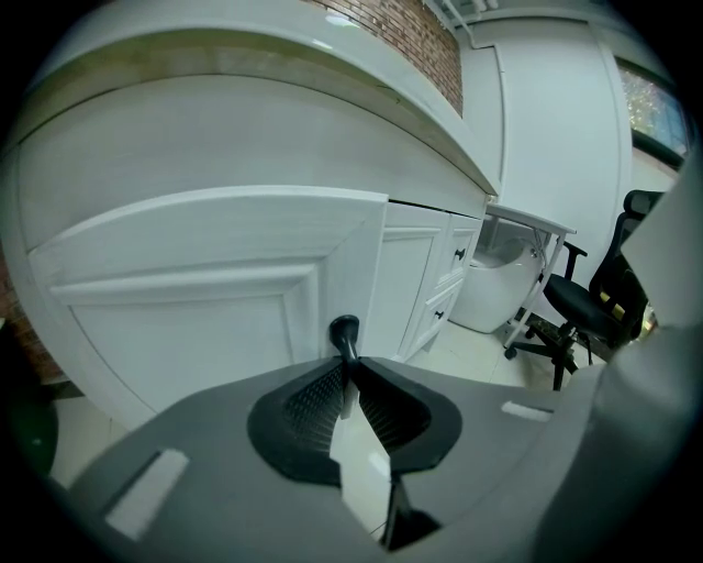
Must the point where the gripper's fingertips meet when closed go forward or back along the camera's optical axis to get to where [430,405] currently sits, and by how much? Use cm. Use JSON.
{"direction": "back", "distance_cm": 5.6}

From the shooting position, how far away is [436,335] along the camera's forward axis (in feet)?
2.36

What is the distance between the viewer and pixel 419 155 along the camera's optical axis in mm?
193

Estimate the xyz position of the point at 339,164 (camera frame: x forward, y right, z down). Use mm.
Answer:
(136, -13, -106)

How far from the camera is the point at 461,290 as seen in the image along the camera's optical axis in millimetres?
879

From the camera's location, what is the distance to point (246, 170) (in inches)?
3.74

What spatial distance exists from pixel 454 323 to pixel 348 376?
3.732 ft

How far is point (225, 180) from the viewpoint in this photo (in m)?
0.09

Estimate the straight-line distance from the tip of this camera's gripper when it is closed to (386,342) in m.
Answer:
0.27

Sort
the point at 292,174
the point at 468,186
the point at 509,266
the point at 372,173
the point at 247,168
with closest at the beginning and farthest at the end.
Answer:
the point at 247,168
the point at 292,174
the point at 372,173
the point at 468,186
the point at 509,266

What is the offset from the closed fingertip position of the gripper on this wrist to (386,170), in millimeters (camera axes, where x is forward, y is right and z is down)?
(62, 29, -178)

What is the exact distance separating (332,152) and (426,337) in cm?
61.9

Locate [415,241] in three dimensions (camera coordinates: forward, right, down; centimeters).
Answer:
(26.9, 10.4, -6.3)

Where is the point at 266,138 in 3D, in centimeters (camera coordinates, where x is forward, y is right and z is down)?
(9.2, -6.5, -10.3)

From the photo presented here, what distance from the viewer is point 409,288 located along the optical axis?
0.32m

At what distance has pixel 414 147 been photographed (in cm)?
18.2

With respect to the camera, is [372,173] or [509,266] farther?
[509,266]

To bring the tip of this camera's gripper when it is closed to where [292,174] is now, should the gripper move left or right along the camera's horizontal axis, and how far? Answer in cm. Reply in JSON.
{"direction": "left", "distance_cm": 5.8}

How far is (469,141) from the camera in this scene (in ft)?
0.64

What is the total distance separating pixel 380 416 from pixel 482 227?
1.53 meters

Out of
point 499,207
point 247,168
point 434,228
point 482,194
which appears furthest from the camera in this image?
point 499,207

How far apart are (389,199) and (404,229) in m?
0.06

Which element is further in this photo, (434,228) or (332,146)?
(434,228)

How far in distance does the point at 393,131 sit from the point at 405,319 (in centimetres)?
35.1

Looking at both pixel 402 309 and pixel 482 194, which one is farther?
pixel 482 194

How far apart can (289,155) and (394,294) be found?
25.3cm

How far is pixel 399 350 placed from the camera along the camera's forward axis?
432 millimetres
